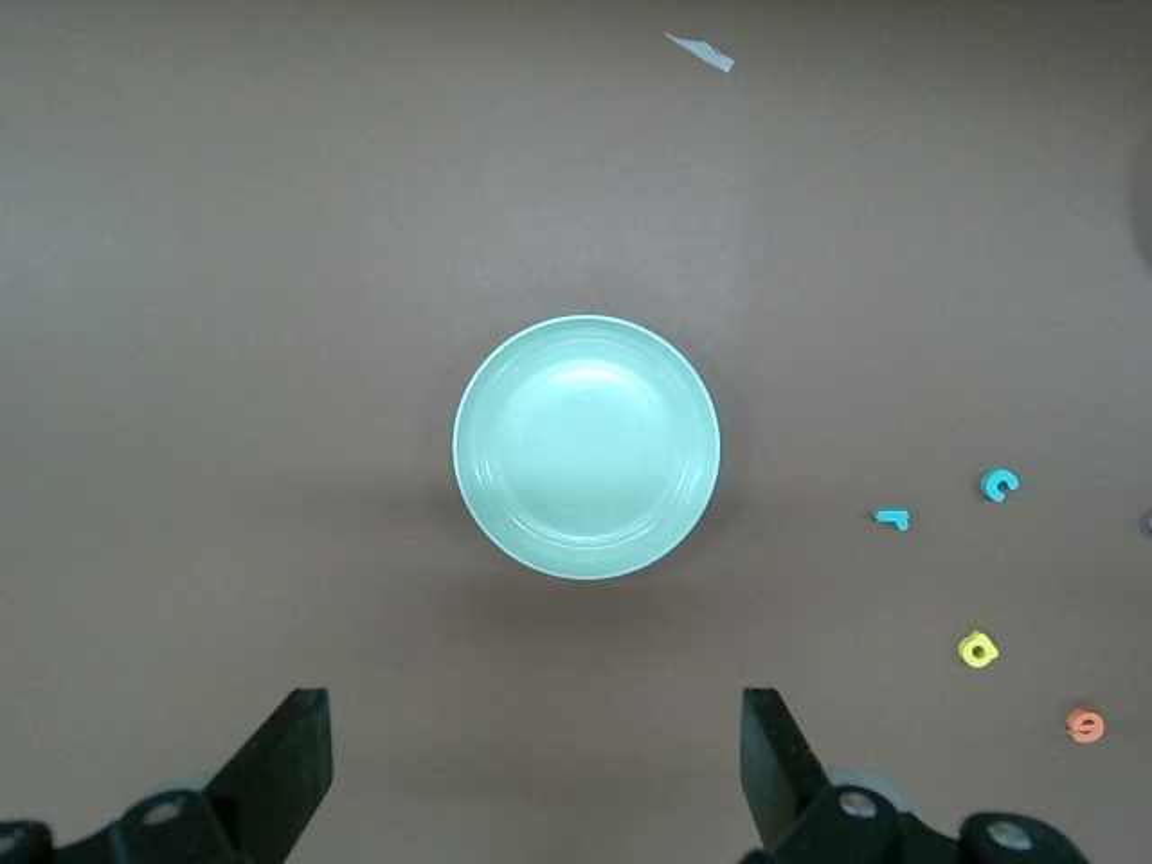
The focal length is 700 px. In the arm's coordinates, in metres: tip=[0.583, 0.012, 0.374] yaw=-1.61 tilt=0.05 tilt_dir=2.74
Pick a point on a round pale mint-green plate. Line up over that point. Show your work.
Round pale mint-green plate: pixel (585, 441)
Spot straight below the gripper: (578, 452)
Offset right in the picture ≈ 0.006 m
Offset up in the picture ≈ 0.008 m
Picture right, in the arm's axes = (cos(yaw), sin(yaw)) = (cos(-1.61), sin(-1.61)) = (-0.039, -0.999)
Picture up, in the arm's axes = (-sin(yaw), cos(yaw)) = (0.999, -0.039)
Move = offset right × picture right + offset up × picture up = 0.006 × (-0.039, -0.999) + 0.008 × (0.999, -0.039) = (0.008, -0.006) m
Target = tip + move = (0.583, 0.012) + (0.008, -0.006) = (0.591, 0.006) m
Distance to move = √(0.008² + (-0.006)²) = 0.010 m
Lined up to begin with (within 0.02 m)? 0.010 < 0.02, so yes
